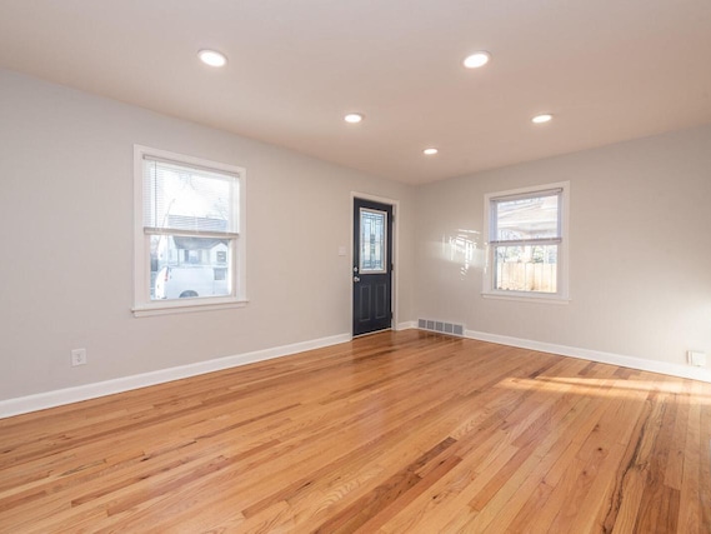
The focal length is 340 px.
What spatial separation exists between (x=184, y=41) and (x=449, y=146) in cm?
292

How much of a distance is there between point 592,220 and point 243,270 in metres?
4.12

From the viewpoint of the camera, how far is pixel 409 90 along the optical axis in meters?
2.74

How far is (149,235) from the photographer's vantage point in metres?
3.04

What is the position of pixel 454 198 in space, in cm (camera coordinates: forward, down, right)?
(544, -108, 153)

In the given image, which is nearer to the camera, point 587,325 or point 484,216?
point 587,325

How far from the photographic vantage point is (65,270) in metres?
2.58

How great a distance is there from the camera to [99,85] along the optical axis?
2.58m

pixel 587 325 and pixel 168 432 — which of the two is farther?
pixel 587 325

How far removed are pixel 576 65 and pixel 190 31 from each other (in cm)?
256

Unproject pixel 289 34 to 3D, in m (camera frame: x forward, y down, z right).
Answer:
(2.05, -1.41, -0.41)

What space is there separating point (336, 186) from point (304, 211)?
0.70 metres

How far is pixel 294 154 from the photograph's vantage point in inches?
164

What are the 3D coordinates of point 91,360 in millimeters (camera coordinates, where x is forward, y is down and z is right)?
(2707, 775, -2187)

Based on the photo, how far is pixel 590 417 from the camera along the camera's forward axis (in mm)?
2628

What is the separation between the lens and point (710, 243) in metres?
3.53

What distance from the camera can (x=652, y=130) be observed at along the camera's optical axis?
12.0 feet

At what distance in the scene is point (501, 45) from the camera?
2195mm

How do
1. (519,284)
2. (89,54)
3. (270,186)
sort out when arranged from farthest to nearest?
(519,284)
(270,186)
(89,54)

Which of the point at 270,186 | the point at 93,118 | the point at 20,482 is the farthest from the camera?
the point at 270,186

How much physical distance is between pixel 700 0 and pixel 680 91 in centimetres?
127

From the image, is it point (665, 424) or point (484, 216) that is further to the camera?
point (484, 216)

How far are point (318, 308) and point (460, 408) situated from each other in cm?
230
